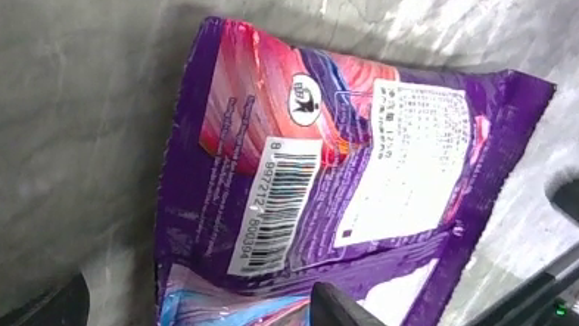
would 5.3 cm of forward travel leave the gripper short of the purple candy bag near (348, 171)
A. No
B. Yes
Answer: A.
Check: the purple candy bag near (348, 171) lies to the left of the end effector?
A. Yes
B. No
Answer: B.
